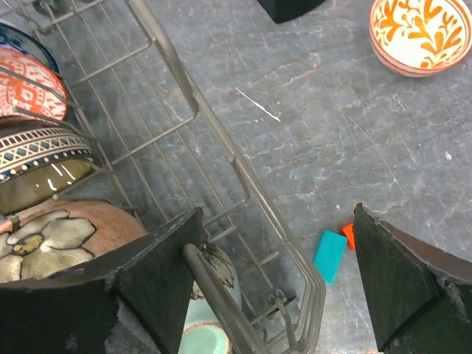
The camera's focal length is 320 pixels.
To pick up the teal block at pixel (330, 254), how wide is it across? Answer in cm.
roughly 2.7 cm

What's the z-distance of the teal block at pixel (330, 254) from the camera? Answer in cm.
Approximately 33.3 cm.

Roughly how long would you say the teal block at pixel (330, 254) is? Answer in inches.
Maybe 1.8 in.

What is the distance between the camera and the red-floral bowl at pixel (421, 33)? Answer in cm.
Close to 38.3 cm.

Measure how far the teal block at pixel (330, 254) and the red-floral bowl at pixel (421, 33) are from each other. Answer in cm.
About 28.5 cm, straight-line.

